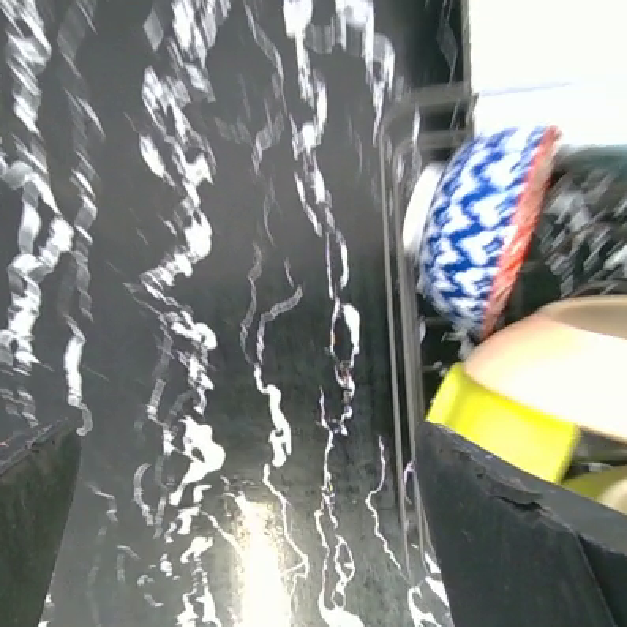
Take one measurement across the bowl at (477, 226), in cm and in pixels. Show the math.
True size ≈ 9.5 cm
Opposite edges: (448, 318), (511, 128)
Apparent size = √((511 - 448)² + (318 - 128)²) = 200 px
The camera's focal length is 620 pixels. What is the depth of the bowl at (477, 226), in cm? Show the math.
Depth = focal length · true size / apparent size = 620 · 9.5 / 200 = 29.4 cm
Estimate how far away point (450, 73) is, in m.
0.427
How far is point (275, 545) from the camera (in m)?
0.395
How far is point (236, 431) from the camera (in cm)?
41.2
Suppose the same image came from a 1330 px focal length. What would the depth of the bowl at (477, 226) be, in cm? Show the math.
Depth = focal length · true size / apparent size = 1330 · 9.5 / 200 = 63.2 cm
